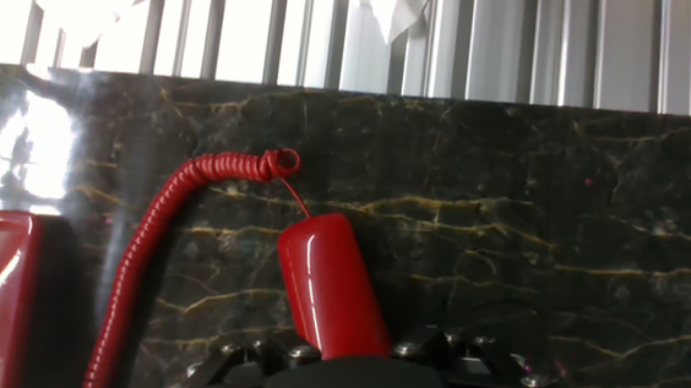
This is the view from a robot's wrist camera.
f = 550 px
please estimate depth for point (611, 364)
approximately 12 inches
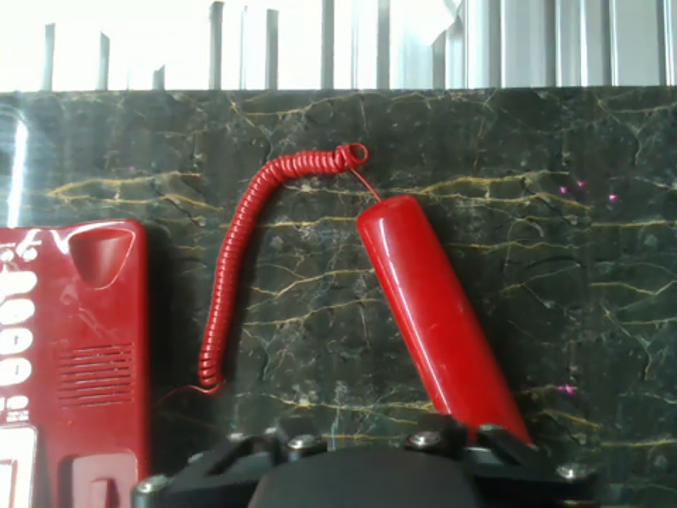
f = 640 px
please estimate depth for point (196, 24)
approximately 18 inches
